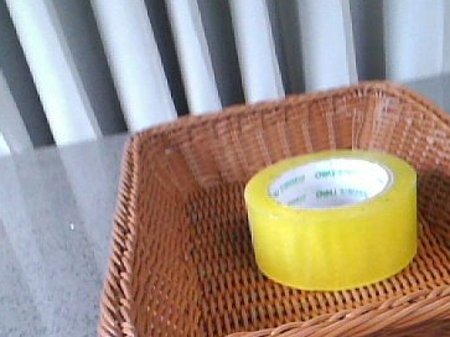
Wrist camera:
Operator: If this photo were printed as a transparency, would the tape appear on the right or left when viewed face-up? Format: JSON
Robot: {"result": "right"}
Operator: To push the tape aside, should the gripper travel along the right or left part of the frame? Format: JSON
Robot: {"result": "right"}
